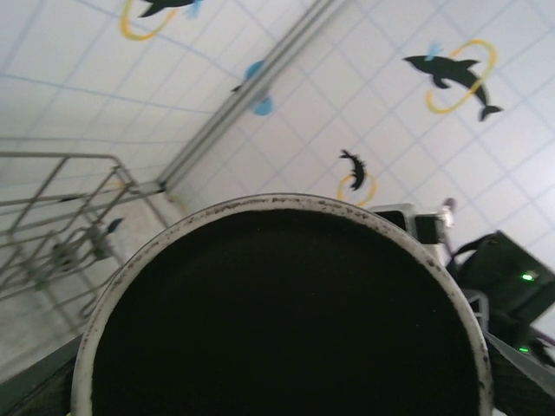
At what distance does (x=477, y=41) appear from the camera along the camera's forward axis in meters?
0.577

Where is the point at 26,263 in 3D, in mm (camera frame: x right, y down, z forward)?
(-273, 59, 367)

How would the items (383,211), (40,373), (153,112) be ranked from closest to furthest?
(40,373) → (383,211) → (153,112)

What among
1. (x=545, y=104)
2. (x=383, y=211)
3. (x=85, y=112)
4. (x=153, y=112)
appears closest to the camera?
(x=383, y=211)

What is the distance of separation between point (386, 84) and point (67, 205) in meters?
0.582

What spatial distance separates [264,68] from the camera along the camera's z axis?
0.650m

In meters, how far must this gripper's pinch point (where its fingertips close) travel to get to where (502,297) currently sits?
0.264

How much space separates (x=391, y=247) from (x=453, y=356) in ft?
0.095

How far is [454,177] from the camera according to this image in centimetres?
63.2

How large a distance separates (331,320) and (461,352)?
0.099 feet

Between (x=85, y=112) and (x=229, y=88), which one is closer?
(x=85, y=112)

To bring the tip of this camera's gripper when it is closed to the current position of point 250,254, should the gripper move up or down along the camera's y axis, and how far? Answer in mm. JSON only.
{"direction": "up", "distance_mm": 22}

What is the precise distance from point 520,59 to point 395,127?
0.224m

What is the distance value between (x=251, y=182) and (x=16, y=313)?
472 mm

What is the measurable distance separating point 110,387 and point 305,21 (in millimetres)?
662

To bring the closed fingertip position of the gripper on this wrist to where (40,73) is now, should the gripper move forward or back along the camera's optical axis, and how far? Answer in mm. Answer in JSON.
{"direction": "forward", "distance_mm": 214}

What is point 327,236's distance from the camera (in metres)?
0.085

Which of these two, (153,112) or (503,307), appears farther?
(153,112)

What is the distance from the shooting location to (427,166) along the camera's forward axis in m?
0.640

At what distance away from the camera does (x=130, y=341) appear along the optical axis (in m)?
0.078

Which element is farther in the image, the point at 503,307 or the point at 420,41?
the point at 420,41

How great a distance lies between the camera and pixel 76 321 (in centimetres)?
38.5

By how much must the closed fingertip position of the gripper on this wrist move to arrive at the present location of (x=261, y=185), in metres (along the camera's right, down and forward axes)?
(-0.034, -0.084, 0.635)

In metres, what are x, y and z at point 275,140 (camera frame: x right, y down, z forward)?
(-0.002, -0.142, 0.703)

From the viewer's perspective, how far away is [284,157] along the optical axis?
706 mm

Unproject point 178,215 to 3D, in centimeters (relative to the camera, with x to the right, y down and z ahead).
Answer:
(-20.4, 1.2, 70.7)

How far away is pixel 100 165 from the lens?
0.527m
